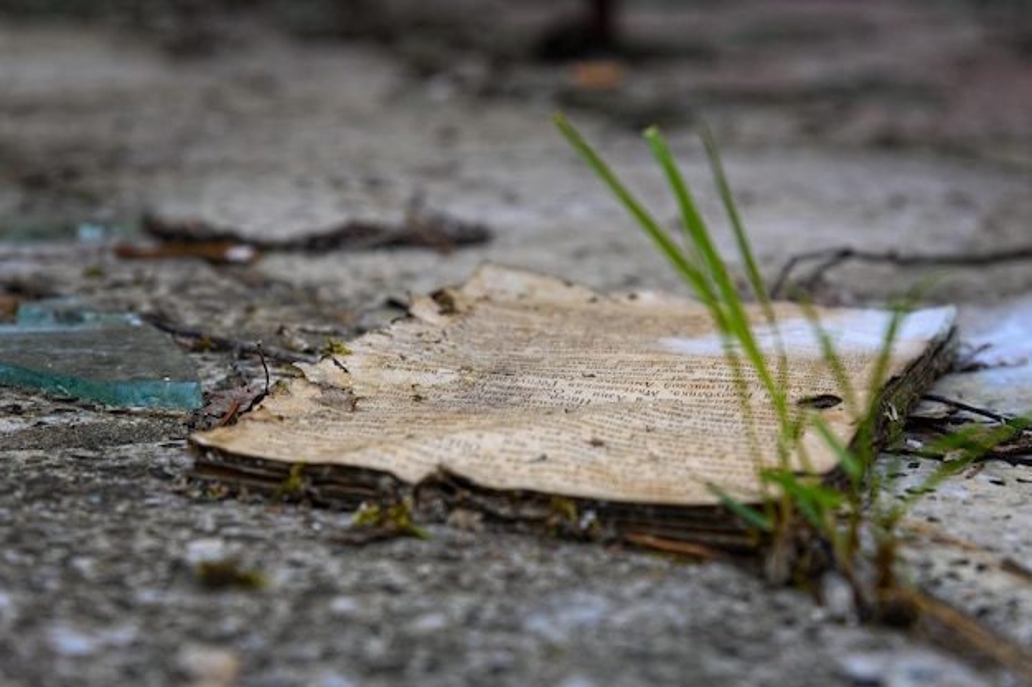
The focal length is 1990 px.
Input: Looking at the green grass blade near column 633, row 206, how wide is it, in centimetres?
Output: 0.3cm
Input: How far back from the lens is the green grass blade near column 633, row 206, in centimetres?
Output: 40.3cm
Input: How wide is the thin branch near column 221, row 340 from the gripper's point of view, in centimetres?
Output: 0.3cm
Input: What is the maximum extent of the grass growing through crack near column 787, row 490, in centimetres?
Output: 13.0cm
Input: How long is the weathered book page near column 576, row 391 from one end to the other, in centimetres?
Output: 19.4cm
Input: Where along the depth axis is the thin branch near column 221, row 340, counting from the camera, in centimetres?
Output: 59.0cm
